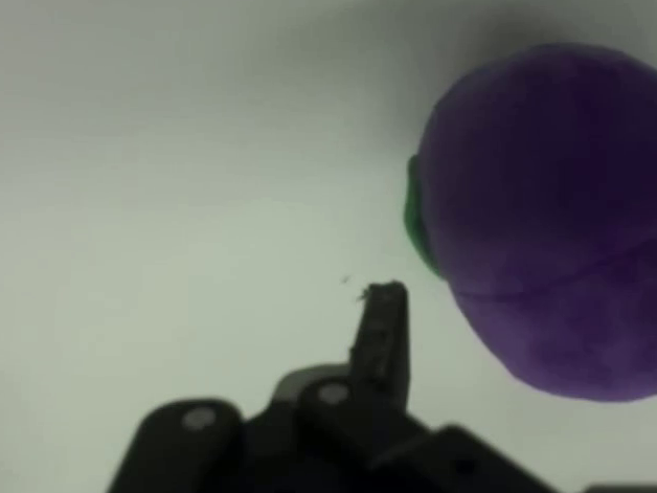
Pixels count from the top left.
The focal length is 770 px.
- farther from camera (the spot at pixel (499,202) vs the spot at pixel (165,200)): The spot at pixel (165,200)
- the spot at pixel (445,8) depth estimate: 185 millimeters
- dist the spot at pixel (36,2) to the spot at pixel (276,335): 110 millimeters
